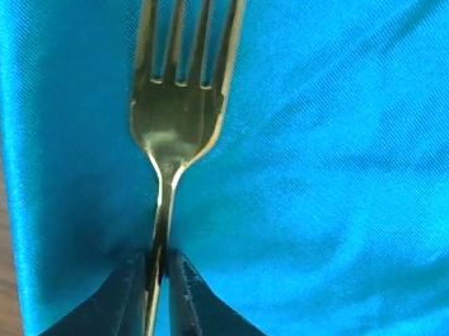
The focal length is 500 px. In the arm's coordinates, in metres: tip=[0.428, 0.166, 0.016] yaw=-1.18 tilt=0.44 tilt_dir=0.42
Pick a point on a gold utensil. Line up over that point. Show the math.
Gold utensil: pixel (177, 111)
Spot straight below the gripper: (155, 261)
Offset right in the image ≈ 0.006 m
Offset up in the image ≈ 0.048 m
Image right, in the arm's axes = (cos(yaw), sin(yaw)) = (cos(-1.18), sin(-1.18)) = (0.381, -0.925)
Image up, in the arm's axes = (-sin(yaw), cos(yaw)) = (0.925, 0.381)
Move = offset right × image right + offset up × image up = 0.006 × (0.381, -0.925) + 0.048 × (0.925, 0.381) = (0.047, 0.013) m
Target = tip + move = (0.428, 0.166) + (0.047, 0.013) = (0.475, 0.179) m
Distance to move = √(0.047² + 0.013²) = 0.049 m
Lined up before the move (within 0.02 m)? 0.049 ≥ 0.02, so no
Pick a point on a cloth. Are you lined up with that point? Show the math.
Cloth: pixel (369, 209)
Spot straight below the gripper: (155, 261)
Offset right in the image ≈ 0.060 m
Offset up in the image ≈ 0.019 m
Image right, in the arm's axes = (cos(yaw), sin(yaw)) = (cos(-1.18), sin(-1.18)) = (0.381, -0.925)
Image up, in the arm's axes = (-sin(yaw), cos(yaw)) = (0.925, 0.381)
Move = offset right × image right + offset up × image up = 0.060 × (0.381, -0.925) + 0.019 × (0.925, 0.381) = (0.040, -0.048) m
Target = tip + move = (0.428, 0.166) + (0.040, -0.048) = (0.468, 0.118) m
Distance to move = √(0.040² + (-0.048)²) = 0.062 m
Lined up (within 0.02 m)? 0.062 ≥ 0.02, so no
